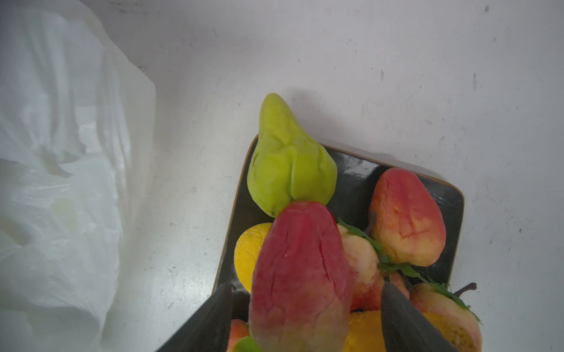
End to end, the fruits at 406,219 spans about 2.7 inches.
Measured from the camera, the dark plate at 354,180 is 7.2 inches away.
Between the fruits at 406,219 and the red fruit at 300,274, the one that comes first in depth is the red fruit.
